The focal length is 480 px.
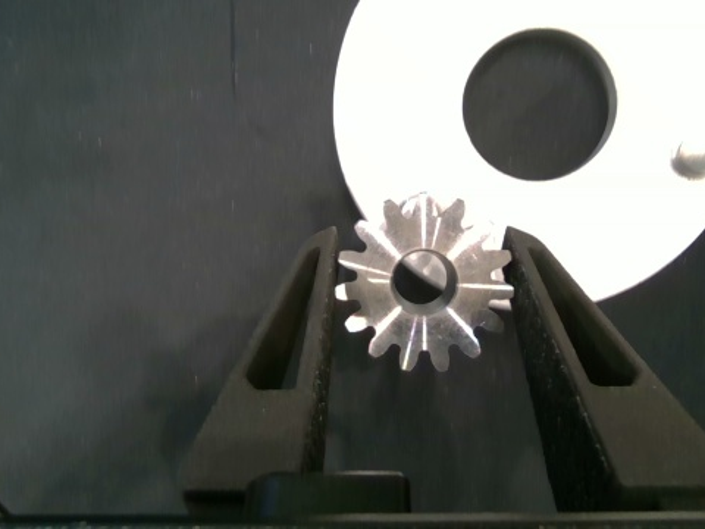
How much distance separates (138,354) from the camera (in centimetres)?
19.7

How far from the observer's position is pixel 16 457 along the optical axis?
0.211 metres

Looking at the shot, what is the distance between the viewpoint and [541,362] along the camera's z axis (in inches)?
3.53

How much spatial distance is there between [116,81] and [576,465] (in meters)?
0.193

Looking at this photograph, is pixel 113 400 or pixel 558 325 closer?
pixel 558 325

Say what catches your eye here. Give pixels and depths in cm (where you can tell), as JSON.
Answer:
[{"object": "small silvery-grey toothed metal gear", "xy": [423, 287]}, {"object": "flat white round disc", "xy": [663, 191], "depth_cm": 15.1}]

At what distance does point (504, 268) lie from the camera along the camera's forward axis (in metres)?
0.114

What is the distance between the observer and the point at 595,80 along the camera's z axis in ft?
0.509

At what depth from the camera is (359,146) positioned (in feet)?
0.526

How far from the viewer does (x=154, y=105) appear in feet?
0.596

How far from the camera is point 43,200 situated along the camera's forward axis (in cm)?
19.4

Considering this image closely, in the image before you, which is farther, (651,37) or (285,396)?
(651,37)

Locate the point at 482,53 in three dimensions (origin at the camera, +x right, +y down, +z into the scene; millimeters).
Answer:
(42, -69, 153)

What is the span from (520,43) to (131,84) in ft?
0.465

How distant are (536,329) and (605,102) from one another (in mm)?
105

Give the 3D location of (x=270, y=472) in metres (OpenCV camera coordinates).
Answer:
(-0.011, 0.028, 0.065)

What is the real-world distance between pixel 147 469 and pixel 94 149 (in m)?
0.132

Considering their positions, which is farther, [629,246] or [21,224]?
[21,224]
